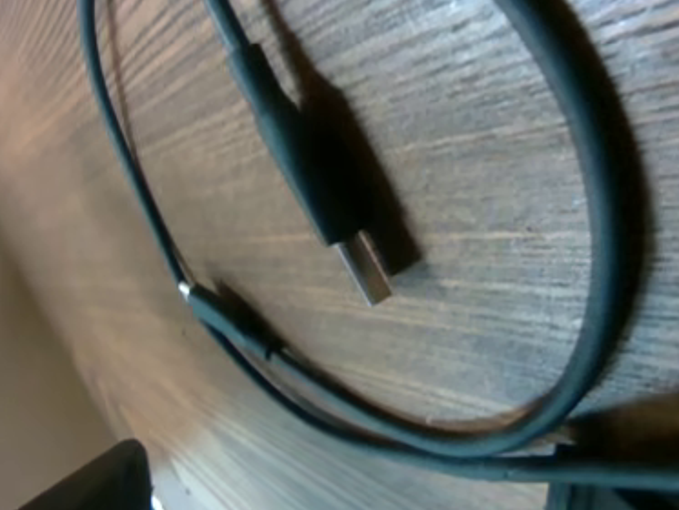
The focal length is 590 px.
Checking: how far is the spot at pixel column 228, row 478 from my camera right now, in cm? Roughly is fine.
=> 32 cm
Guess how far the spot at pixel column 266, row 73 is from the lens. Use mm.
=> 104 mm
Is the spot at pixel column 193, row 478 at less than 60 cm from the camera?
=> yes
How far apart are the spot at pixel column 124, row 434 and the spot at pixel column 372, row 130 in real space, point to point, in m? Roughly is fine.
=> 0.63 m
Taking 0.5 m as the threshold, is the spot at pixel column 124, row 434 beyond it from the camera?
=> yes
